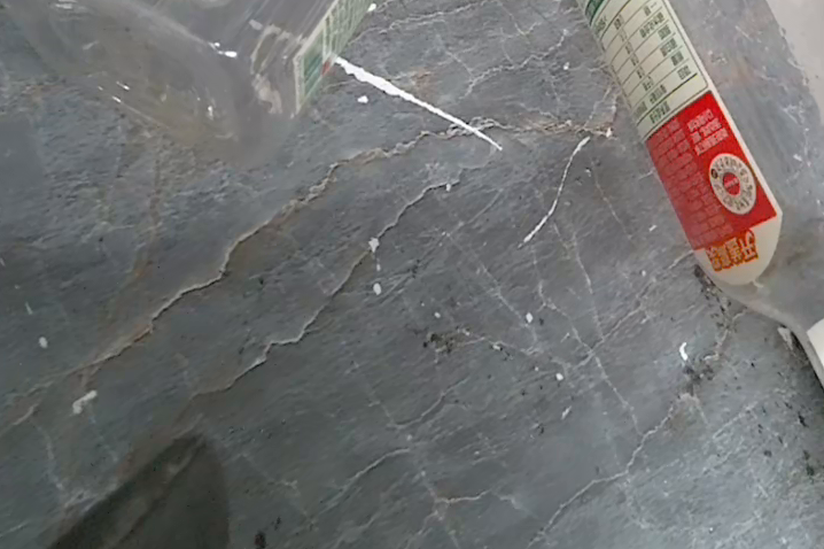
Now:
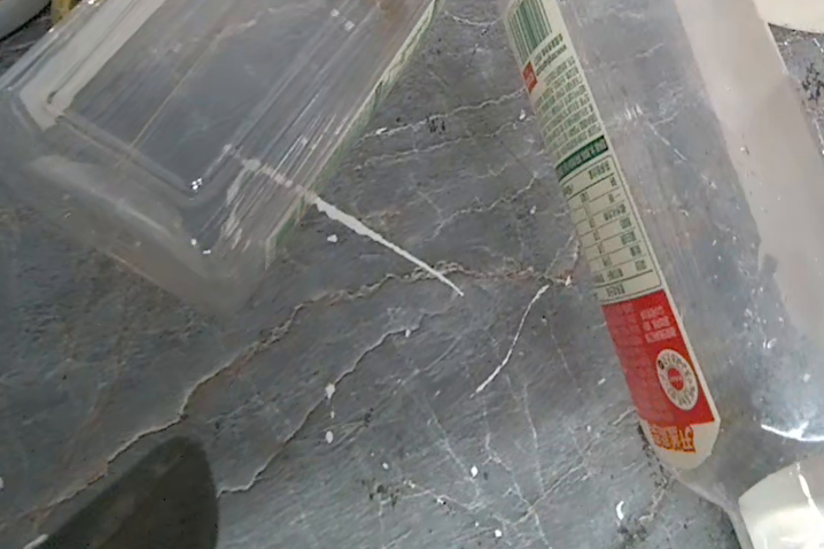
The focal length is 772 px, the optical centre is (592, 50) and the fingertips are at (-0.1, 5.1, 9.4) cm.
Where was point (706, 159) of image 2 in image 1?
out of view
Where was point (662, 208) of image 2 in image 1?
[702, 11]
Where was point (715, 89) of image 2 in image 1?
out of view
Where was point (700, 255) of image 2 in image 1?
[747, 59]
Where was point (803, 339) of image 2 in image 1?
out of view
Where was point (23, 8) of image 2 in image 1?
out of view
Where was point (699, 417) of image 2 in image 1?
[759, 217]
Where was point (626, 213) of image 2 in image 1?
[663, 21]
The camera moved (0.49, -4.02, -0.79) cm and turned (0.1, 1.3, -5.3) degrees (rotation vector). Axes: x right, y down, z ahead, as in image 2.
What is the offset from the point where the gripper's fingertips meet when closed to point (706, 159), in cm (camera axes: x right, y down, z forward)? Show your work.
Same point in image 1: out of view, so can't triangulate
Depth by eye ~ 18.5 cm
Right of the camera ~ 2.7 cm
Down from the camera ~ 2.4 cm
From the fingertips = (right, down, depth) - fingertips = (2.7, 2.4, 18.5) - (-0.1, 5.1, 9.4) = (2.8, -2.7, 9.1) cm
Would the fingertips close on that exact spot? no
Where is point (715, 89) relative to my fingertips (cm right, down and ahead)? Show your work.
Same point in image 1: out of view, so can't triangulate
Depth by eye ~ 19.1 cm
Right of the camera = (x - centre x) * depth / focal length = (715 - 592) * 19.1 / 772 = 3.0 cm
Down from the camera = (y - centre y) * depth / focal length = (89 - 50) * 19.1 / 772 = 1.0 cm
From the fingertips = (right, down, depth) - fingertips = (3.0, 1.0, 19.1) - (-0.1, 5.1, 9.4) = (3.1, -4.1, 9.7) cm
Would the fingertips close on that exact spot? no
